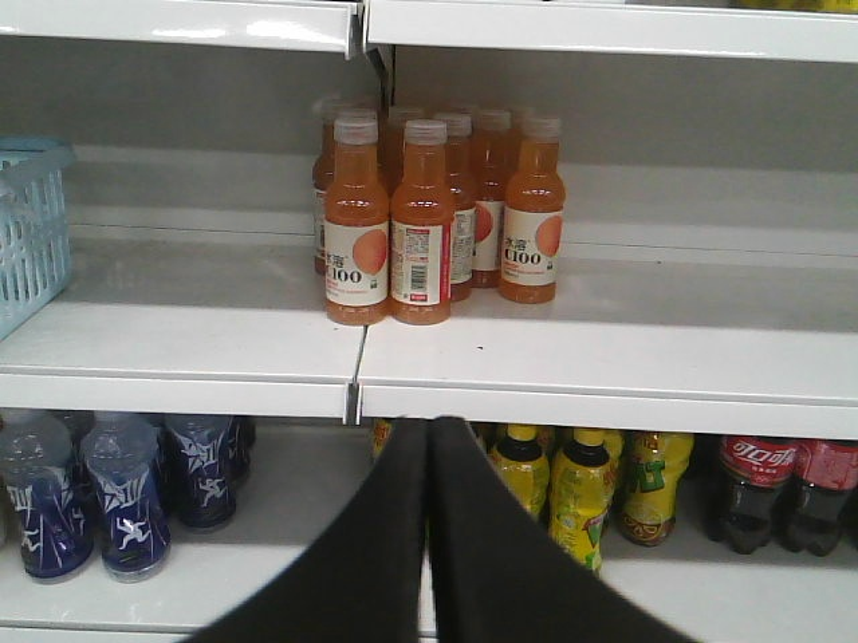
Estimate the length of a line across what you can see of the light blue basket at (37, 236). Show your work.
Physical size ≈ 17.4 cm
Opposite edges: (37, 139), (37, 310)
Apparent size = 310 − 139 = 171 px
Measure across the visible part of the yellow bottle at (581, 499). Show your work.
Physical size ≈ 6.1 cm
Opposite edges: (551, 498), (610, 501)
Apparent size = √((610 − 551)² + (501 − 498)²) = 59 px
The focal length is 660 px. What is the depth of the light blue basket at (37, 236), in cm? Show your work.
Distance = focal length × physical size / apparent size = 660 × 17.4 / 171 = 67.2 cm
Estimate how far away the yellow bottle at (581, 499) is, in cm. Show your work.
Distance = focal length × physical size / apparent size = 660 × 6.1 / 59 = 68.2 cm
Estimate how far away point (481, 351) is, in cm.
62.6
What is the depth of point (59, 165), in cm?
66.2
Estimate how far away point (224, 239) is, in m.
0.870
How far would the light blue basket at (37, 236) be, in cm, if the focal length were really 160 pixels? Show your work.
Distance = focal length × physical size / apparent size = 160 × 17.4 / 171 = 16.3 cm
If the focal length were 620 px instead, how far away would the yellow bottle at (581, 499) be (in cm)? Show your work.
Distance = focal length × physical size / apparent size = 620 × 6.1 / 59 = 64.1 cm
